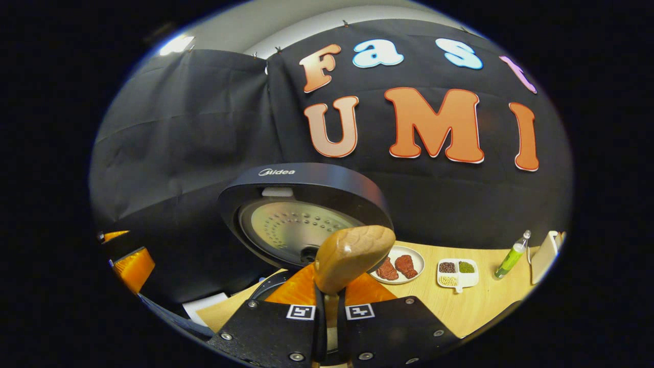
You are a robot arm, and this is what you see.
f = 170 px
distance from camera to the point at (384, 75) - 49.3 centimetres
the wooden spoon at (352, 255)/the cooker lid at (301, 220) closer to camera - The wooden spoon
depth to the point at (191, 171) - 67.2 centimetres
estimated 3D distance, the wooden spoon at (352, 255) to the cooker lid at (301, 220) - 10.8 centimetres
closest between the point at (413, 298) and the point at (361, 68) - The point at (413, 298)
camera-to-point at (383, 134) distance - 59.6 centimetres
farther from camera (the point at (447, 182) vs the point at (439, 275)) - The point at (447, 182)
